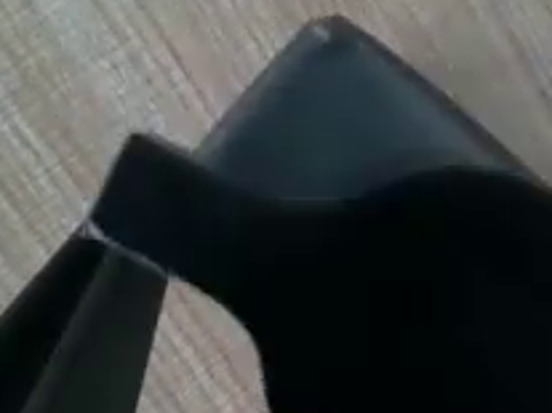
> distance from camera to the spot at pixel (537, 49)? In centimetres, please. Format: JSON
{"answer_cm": 18.7}
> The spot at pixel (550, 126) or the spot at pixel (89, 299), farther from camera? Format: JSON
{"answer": "spot at pixel (550, 126)"}
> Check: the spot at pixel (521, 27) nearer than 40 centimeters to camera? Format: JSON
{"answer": true}
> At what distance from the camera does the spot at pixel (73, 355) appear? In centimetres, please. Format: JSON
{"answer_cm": 9.3}
